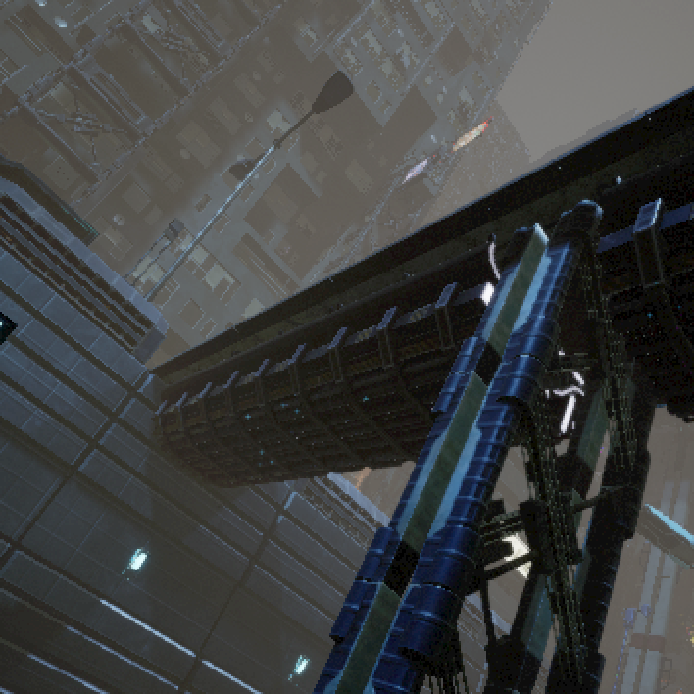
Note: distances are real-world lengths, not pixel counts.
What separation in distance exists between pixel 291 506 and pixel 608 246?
15027 millimetres

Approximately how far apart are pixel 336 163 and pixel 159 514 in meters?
34.1

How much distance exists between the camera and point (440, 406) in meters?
7.76

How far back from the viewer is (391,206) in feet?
162

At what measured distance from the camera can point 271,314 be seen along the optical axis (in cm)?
1432

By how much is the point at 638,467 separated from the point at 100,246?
102 ft

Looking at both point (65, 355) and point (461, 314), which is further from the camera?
point (65, 355)

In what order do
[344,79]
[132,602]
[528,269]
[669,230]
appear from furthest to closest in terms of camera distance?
1. [344,79]
2. [132,602]
3. [528,269]
4. [669,230]

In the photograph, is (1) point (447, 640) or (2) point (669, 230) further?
(2) point (669, 230)

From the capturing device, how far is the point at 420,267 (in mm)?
11383

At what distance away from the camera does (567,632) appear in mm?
6794

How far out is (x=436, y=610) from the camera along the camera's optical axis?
17.7 ft

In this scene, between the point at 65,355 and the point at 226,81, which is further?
the point at 226,81

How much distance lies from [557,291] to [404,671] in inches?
199

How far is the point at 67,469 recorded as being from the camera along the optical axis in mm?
16612

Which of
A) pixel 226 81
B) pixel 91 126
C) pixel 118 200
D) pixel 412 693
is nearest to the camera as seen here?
pixel 412 693

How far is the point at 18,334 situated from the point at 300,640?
12.5 meters

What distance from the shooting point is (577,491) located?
8847 millimetres

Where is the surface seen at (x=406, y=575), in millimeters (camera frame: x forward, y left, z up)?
(6386, -650, -2455)

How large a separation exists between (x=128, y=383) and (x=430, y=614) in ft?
47.7

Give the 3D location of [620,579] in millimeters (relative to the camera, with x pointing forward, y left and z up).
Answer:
(56675, -26273, -22333)

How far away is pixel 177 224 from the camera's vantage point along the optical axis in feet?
79.6

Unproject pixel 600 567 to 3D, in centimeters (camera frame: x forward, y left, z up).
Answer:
(756, -324, -282)
